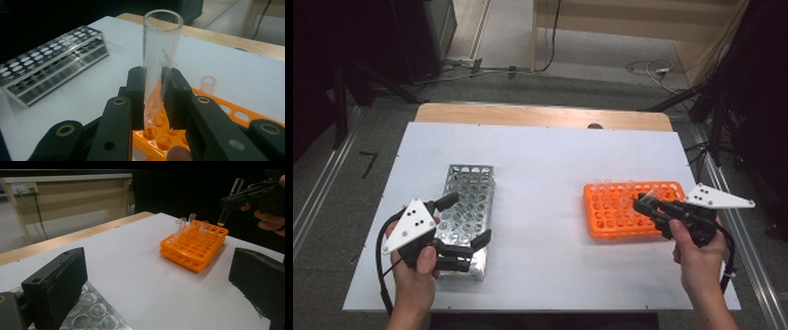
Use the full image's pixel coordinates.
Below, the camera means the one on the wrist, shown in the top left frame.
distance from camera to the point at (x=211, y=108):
7 cm.
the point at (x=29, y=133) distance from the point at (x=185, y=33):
51 cm.
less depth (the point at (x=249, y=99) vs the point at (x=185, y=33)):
The point at (x=249, y=99).
